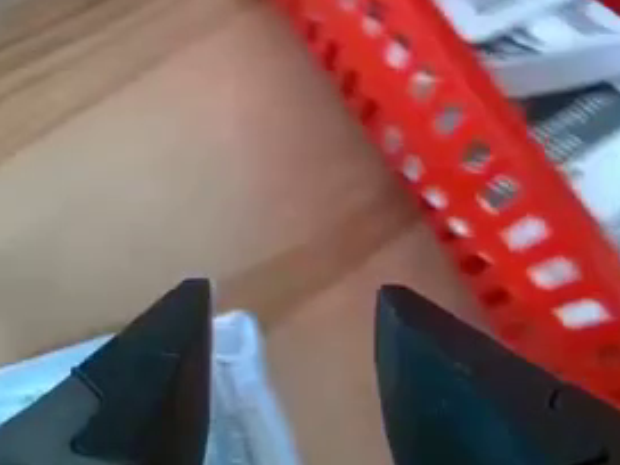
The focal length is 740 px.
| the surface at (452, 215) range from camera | 13 cm. |
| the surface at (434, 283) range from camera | 15 cm. |
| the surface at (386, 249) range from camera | 15 cm. |
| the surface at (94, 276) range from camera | 13 cm. |
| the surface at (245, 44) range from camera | 15 cm. |
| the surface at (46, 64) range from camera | 14 cm. |
